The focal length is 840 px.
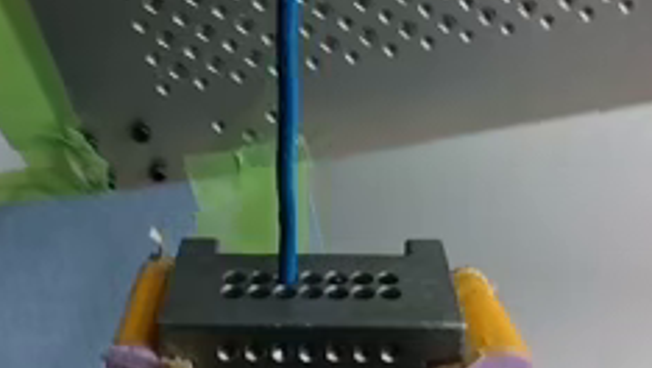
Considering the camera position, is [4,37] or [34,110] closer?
[4,37]

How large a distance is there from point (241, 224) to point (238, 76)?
108mm

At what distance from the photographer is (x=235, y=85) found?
0.430 metres

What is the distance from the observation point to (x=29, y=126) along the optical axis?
0.437 metres

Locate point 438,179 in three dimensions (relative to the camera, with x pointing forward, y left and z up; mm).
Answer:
(904, -121, 5)

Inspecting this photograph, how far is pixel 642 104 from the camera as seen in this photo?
0.464 m

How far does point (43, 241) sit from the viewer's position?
1.904 ft

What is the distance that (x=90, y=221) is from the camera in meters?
0.585

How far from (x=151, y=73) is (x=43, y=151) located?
3.17 inches

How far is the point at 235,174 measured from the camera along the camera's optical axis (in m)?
0.473

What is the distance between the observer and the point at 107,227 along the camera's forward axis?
58.8cm

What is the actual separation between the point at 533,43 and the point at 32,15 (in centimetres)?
24.7

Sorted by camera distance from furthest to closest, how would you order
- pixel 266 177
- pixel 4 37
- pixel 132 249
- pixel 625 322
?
pixel 625 322 > pixel 132 249 > pixel 266 177 > pixel 4 37

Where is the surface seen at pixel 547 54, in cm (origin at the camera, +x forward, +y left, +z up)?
(43.5, -11.4, 6.7)

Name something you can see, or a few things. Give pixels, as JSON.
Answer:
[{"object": "blue cable", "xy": [293, 20]}, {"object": "black connector", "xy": [313, 305]}]

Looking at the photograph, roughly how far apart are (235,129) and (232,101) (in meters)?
0.019

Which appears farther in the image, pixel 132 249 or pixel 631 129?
pixel 631 129

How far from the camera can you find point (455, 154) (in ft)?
2.941
